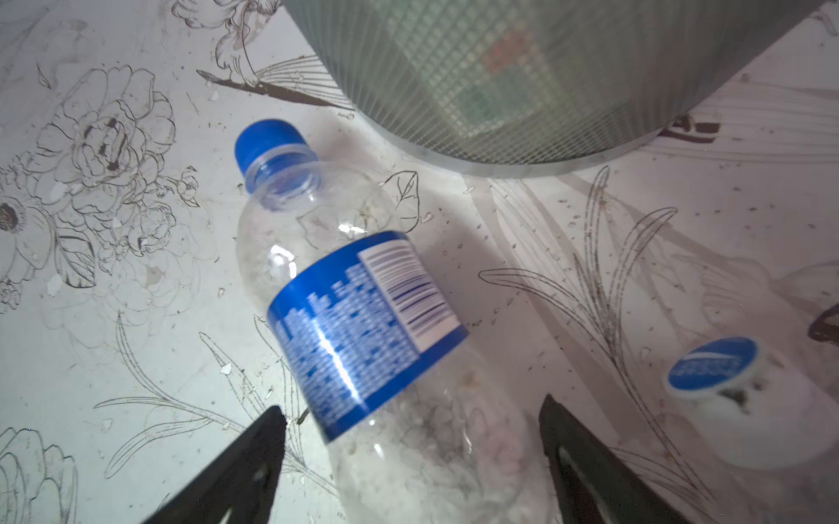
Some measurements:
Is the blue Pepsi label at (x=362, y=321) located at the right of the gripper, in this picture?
no
